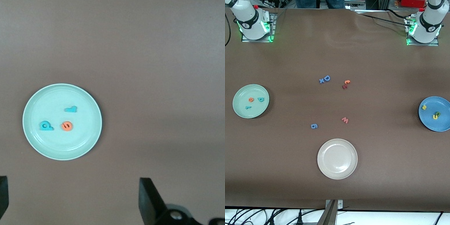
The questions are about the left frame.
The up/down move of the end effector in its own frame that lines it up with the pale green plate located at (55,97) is 22 millimeters up.
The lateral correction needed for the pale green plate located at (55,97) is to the left.
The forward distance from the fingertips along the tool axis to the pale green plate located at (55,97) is 406 millimeters.
